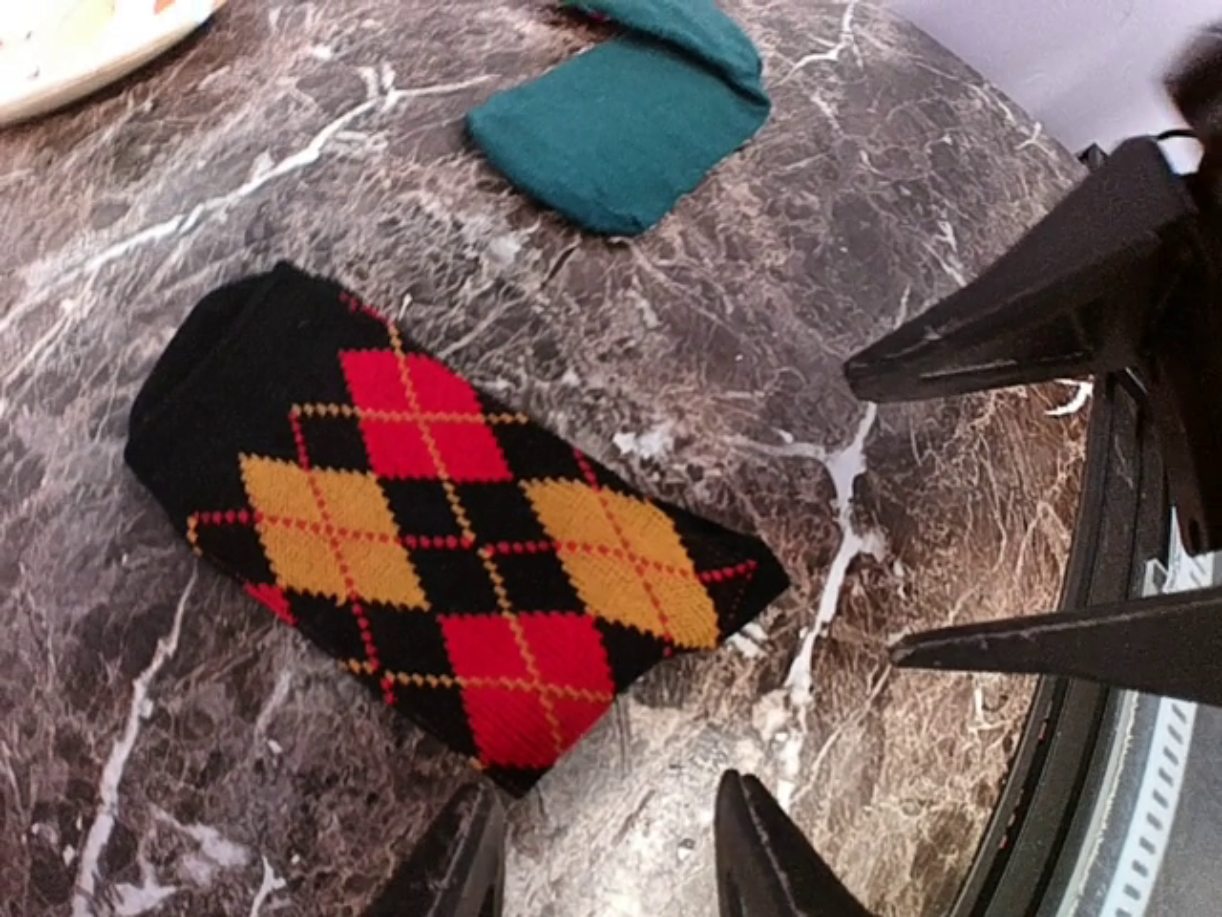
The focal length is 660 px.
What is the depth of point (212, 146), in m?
0.195
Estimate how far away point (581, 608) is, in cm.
14.1
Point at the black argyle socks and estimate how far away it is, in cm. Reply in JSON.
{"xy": [449, 528], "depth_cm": 15.4}
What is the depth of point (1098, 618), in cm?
7.8
